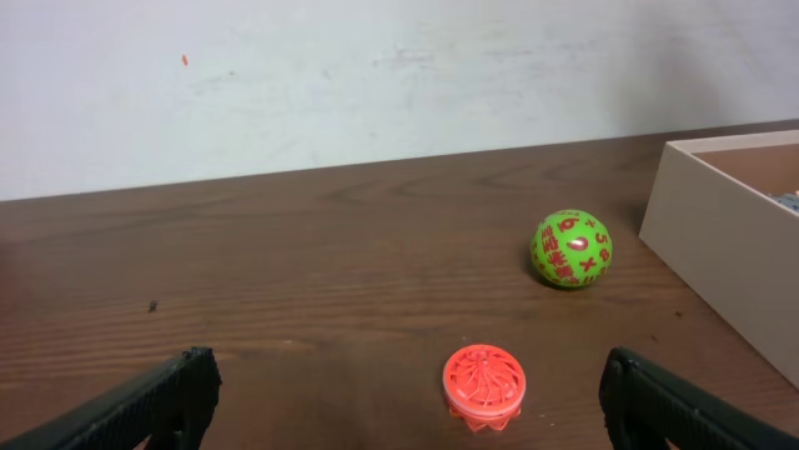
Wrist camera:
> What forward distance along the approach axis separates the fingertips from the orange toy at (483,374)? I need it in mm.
The orange toy at (483,374) is 120 millimeters ahead.
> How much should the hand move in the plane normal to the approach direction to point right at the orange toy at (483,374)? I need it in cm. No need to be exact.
It's 5 centimeters to the right and 13 centimeters down.
